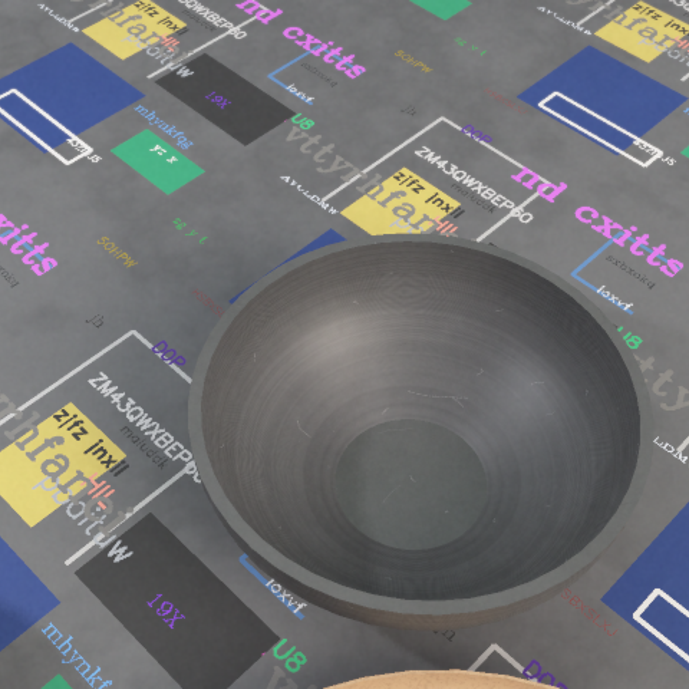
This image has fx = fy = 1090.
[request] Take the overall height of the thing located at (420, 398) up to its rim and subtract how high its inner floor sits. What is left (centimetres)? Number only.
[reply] 5.8
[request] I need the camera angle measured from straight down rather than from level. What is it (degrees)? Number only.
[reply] 39
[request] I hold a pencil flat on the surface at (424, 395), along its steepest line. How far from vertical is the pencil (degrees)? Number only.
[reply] 63
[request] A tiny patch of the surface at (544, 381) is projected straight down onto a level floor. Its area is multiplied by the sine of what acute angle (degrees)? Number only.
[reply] 47
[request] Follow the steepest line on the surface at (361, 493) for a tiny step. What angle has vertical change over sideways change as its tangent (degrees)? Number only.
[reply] 0
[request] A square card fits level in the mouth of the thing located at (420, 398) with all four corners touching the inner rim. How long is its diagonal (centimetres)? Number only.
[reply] 16.0
